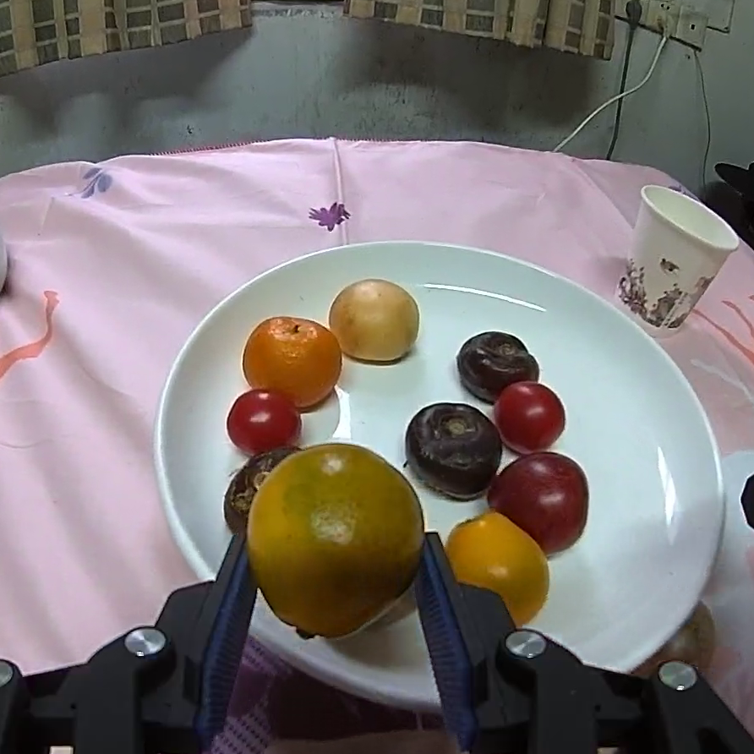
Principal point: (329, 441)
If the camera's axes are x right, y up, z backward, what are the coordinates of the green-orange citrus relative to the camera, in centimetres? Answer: (0.0, -2.4, -9.7)
